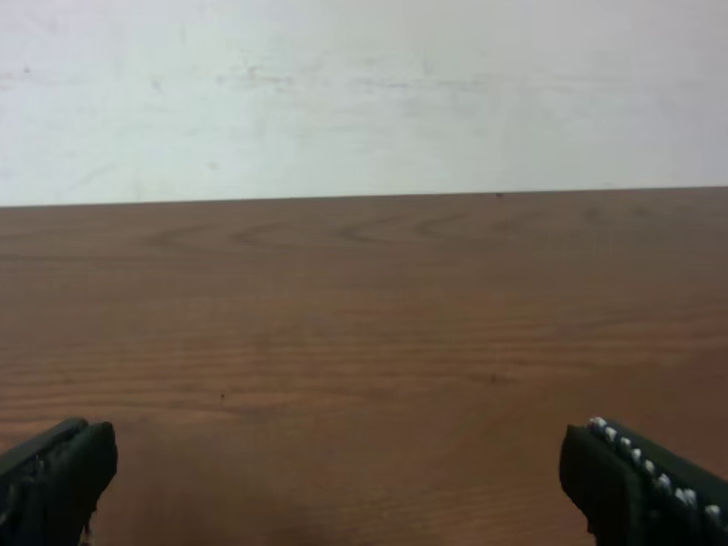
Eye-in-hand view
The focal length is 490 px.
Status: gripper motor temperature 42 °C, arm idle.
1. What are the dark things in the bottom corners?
They appear to be the fingers of the gripper.
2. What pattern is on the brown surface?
Horizontal wood grain
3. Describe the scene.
A brown wooden surface fills most of the view, with a pale, slightly scuffed surface above it. Two dark gripper fingers show at the lower left and lower right corners. Nothing is held between them.
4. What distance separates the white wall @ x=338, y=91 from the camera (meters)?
Approximately 0.560m.
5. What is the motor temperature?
The gripper motor temperature is 42 °C.
